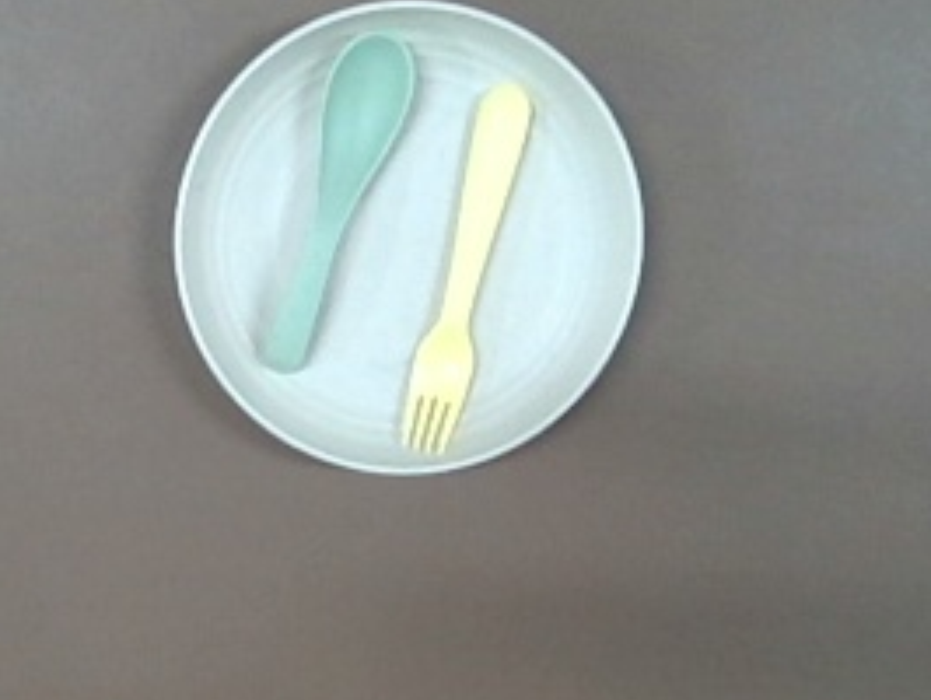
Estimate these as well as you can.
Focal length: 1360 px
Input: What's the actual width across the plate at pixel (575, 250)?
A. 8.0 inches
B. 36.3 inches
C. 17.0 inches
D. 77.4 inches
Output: A
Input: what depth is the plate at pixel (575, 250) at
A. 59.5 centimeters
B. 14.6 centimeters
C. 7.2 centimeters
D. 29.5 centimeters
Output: A
